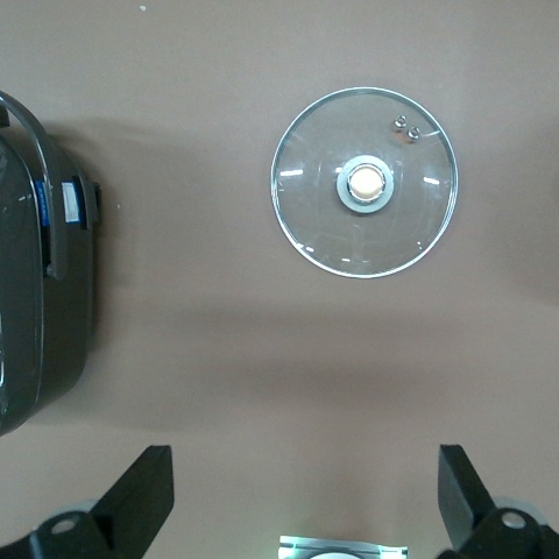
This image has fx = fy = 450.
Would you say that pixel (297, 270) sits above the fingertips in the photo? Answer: Yes
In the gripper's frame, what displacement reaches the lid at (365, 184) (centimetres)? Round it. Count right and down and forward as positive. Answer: [5, -15, 40]
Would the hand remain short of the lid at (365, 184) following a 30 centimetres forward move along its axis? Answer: Yes
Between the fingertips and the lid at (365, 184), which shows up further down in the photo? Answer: The fingertips
